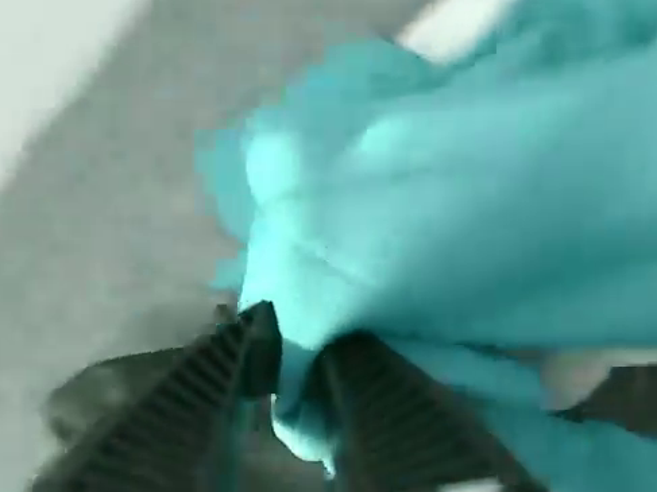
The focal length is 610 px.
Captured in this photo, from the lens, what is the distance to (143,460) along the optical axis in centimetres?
8.8

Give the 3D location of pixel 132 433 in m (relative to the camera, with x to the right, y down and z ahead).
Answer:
(-0.029, 0.028, 0.093)

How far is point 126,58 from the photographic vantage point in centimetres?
36.9

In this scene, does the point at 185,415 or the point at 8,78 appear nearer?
the point at 185,415

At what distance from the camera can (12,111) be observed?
37.4cm

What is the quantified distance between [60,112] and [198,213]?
138 mm

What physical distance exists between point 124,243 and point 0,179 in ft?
0.402

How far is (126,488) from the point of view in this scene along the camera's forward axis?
83mm

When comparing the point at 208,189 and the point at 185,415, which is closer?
the point at 185,415

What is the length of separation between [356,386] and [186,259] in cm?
23.6

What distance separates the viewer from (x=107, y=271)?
353 millimetres

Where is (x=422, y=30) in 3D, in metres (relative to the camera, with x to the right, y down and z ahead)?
(0.043, -0.098, 0.274)

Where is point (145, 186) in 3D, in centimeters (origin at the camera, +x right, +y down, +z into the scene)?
(-10.6, -3.4, 34.8)

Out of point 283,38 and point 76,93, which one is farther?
point 76,93

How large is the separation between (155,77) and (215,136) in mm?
62

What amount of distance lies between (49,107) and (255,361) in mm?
332

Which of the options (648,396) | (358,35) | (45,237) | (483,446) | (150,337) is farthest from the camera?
(45,237)

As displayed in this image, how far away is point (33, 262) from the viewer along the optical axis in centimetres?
38.2

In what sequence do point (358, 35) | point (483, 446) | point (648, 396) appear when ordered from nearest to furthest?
point (483, 446) → point (648, 396) → point (358, 35)

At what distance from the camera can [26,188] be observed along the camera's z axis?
0.394 metres

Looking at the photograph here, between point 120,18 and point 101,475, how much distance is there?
344 mm

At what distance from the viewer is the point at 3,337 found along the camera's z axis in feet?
1.264

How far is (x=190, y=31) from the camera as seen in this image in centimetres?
34.8
